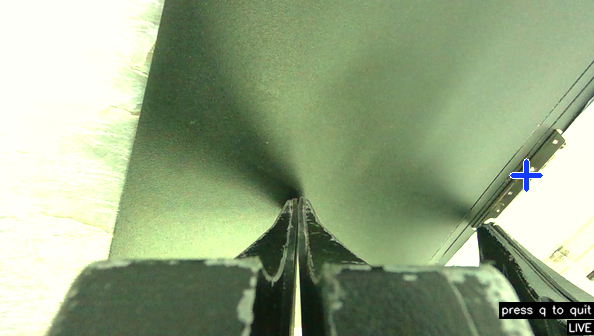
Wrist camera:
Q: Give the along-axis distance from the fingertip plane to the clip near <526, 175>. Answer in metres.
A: approx. 0.07 meters
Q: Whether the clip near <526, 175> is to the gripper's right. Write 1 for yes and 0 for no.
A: 1
